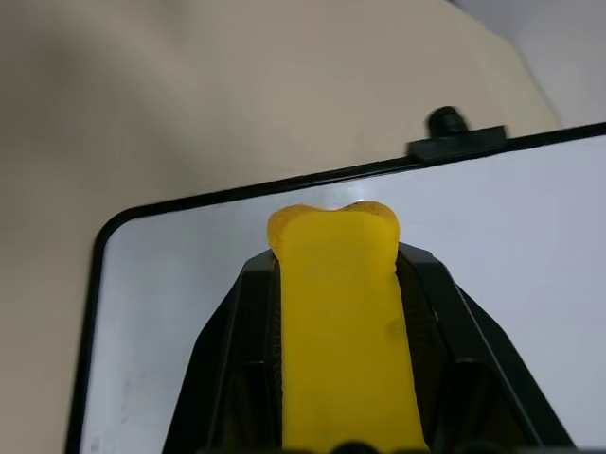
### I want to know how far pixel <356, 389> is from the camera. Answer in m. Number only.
0.070

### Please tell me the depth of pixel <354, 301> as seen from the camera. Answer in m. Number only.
0.079

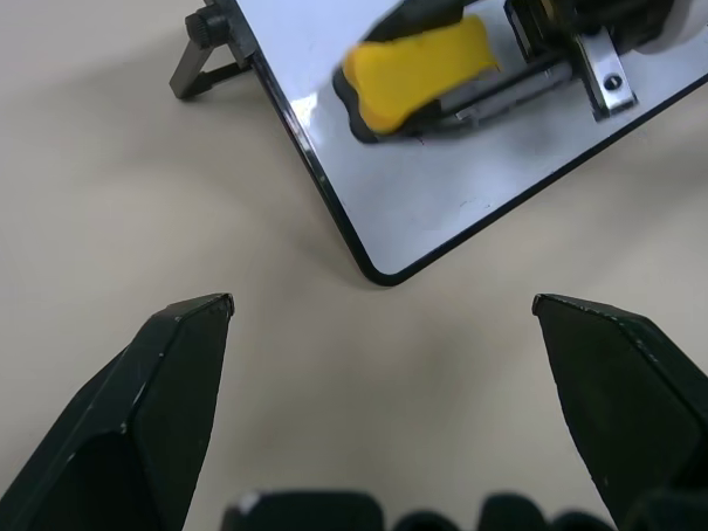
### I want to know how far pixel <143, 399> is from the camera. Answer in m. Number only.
0.061

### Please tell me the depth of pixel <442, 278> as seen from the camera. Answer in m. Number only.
0.208

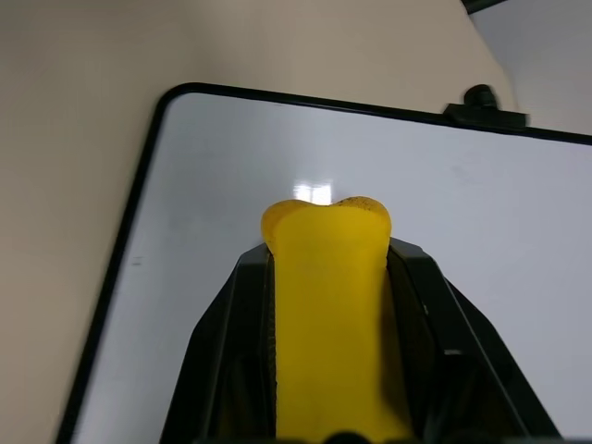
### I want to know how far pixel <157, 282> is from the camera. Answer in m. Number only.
0.103

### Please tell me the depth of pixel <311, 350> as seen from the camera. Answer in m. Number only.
0.075

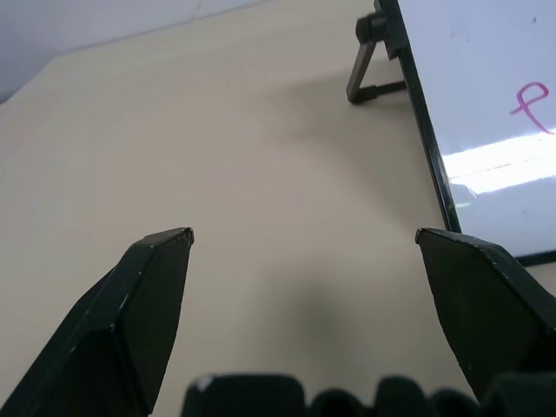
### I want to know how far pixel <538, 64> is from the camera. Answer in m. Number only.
0.146

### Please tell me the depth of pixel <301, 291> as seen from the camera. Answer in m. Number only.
0.149

